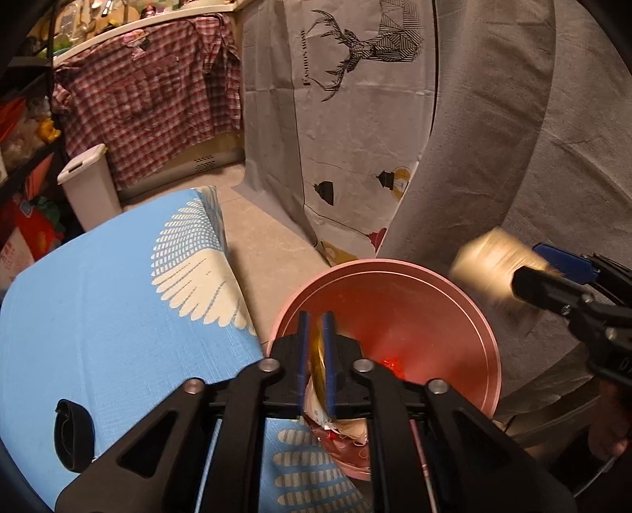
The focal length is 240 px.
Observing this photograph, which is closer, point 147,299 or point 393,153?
point 147,299

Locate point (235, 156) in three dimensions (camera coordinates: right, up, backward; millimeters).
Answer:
(-412, 512, -1119)

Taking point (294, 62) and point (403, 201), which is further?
point (294, 62)

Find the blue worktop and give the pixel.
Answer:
(99,296)

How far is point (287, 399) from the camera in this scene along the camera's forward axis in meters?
0.067

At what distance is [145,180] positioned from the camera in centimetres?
89.4

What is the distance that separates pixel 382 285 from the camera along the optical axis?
31.2cm

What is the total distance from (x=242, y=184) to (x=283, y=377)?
39.94 inches

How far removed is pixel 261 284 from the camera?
626 mm

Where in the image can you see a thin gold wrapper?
(318, 361)

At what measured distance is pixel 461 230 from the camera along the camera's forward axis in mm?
271

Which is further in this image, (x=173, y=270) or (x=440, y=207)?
(x=440, y=207)

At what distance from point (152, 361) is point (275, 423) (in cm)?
11.3

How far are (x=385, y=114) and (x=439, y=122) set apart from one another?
0.126 metres

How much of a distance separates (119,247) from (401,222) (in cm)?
38.8

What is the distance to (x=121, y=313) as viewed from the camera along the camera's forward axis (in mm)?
180

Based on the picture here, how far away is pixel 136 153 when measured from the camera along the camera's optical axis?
29.18 inches

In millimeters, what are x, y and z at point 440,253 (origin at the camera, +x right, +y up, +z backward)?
(169, 4, -300)

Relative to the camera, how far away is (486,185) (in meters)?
0.227
